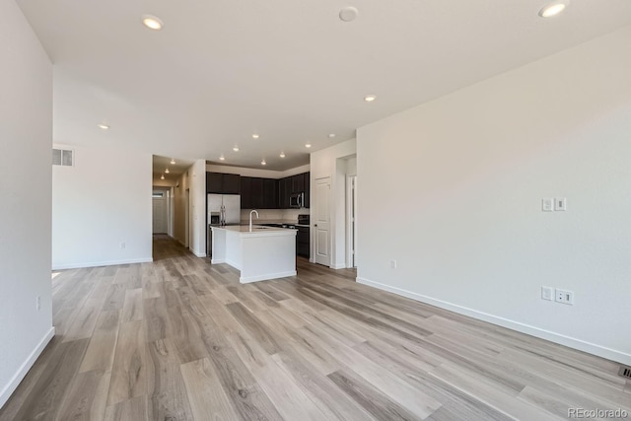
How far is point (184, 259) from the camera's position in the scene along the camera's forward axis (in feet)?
21.9

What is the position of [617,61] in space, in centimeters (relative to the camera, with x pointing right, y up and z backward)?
(247, 122, -214)

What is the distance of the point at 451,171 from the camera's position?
3.20 meters

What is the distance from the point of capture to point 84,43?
7.31 feet

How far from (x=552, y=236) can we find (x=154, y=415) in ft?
11.3

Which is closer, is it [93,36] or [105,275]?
[93,36]

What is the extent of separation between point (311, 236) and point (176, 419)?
5004 mm

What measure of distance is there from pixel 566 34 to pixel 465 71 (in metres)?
0.75

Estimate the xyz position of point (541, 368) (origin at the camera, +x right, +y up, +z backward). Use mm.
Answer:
(1764, -1230, -2037)

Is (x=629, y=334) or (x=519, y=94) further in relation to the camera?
(x=519, y=94)

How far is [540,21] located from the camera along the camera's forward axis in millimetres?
1990

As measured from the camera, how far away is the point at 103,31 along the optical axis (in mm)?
2068

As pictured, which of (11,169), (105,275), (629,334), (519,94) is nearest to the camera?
(11,169)

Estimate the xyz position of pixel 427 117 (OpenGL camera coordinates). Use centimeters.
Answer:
(148, 122, -345)

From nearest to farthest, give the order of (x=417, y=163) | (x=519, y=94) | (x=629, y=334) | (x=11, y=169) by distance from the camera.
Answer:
(x=11, y=169), (x=629, y=334), (x=519, y=94), (x=417, y=163)

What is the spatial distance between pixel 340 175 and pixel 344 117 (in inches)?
70.1

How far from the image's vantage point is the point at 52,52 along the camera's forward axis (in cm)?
235

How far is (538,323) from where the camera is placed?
2521 millimetres

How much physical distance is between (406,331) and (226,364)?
1731 mm

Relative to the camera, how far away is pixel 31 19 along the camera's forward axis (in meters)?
1.95

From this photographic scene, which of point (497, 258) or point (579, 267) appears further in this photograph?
point (497, 258)

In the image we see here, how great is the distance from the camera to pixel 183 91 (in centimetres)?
307

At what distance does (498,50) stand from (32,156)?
402 cm
